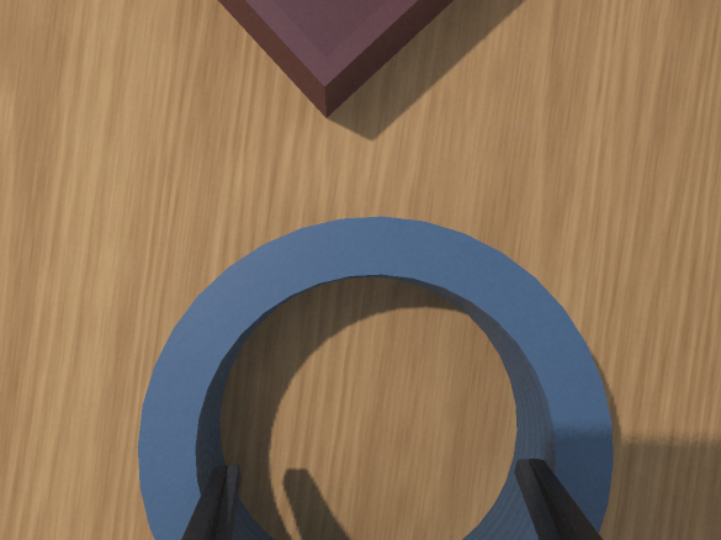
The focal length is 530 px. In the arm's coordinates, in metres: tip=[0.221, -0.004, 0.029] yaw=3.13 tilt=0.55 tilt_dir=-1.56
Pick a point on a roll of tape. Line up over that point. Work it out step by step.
Roll of tape: pixel (510, 323)
Where the gripper would land: (371, 438)
Offset right in the picture ≈ 0.029 m
Offset up in the picture ≈ 0.030 m
Picture right, in the arm's axes = (cos(yaw), sin(yaw)) = (cos(3.13), sin(3.13)) = (-1.000, 0.012)
Picture up, in the arm's axes = (-sin(yaw), cos(yaw)) = (-0.012, -1.000)
Move = offset right · picture right + offset up · picture up = 0.029 · (-1.000, 0.012) + 0.030 · (-0.012, -1.000) = (-0.029, -0.030) m
New position = tip + move = (0.221, -0.004) + (-0.029, -0.030) = (0.192, -0.034) m
Length of the move = √((-0.029)² + (-0.030)²) = 0.042 m
Lined up before moving (within 0.02 m)? 0.042 ≥ 0.02, so no
